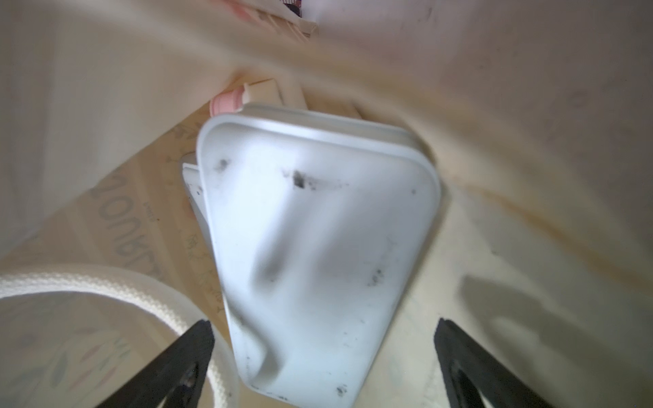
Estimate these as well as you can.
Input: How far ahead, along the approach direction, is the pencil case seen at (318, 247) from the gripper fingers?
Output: Approximately 17mm.
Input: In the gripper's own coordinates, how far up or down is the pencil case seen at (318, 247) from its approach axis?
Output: Up: 28mm.
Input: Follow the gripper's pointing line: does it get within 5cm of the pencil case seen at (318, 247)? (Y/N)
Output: Y
